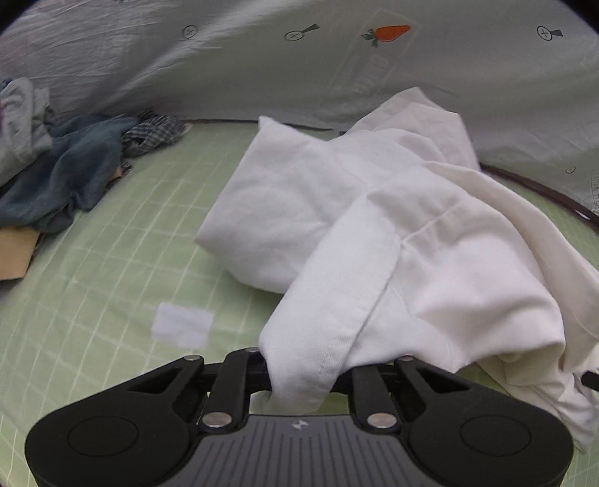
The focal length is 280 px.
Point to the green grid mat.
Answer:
[112,281]

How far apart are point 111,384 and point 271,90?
0.481 meters

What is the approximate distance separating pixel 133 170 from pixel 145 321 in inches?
11.32

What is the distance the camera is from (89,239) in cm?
29.6

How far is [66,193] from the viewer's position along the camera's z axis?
0.298 meters

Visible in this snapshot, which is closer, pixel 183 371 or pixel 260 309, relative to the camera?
pixel 183 371

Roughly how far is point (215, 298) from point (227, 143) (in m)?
0.290

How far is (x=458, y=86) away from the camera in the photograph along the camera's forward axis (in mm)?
314

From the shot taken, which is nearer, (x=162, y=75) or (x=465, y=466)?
(x=465, y=466)

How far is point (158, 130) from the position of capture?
0.392 m

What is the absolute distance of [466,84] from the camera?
0.306 m

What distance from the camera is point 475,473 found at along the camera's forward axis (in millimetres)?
35

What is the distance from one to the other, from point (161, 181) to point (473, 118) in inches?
20.36

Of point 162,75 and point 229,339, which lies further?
point 162,75

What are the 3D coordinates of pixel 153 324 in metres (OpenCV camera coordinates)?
(-0.140, 0.051, 0.239)

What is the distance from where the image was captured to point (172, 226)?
311 mm

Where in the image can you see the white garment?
(374,225)

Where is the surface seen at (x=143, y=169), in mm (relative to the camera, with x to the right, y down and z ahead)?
(-252, -166, 379)

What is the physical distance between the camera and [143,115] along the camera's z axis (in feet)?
1.452
